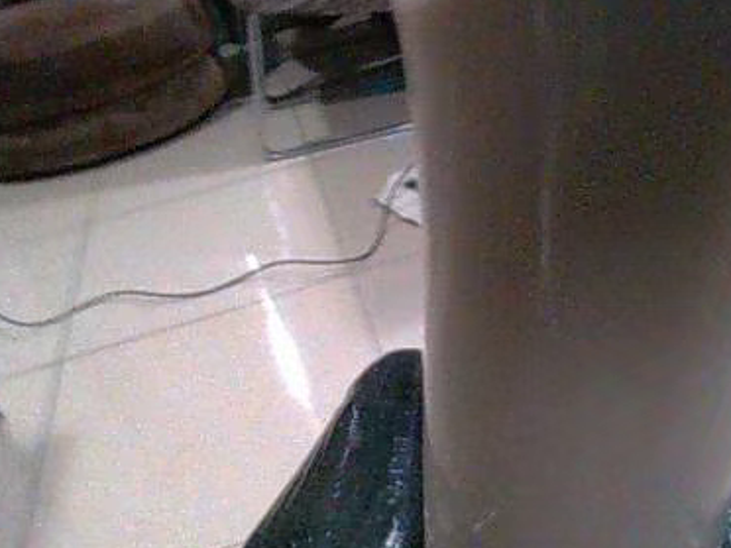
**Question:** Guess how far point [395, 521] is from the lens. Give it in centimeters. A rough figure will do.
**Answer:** 6 cm.

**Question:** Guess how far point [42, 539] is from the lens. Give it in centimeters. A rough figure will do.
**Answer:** 103 cm.

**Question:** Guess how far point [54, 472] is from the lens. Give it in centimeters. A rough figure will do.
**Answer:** 112 cm.

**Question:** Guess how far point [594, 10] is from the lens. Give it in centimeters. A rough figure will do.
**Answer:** 5 cm.

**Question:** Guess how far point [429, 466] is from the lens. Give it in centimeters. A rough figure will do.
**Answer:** 6 cm.

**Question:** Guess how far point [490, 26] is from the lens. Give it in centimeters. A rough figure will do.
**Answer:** 6 cm.

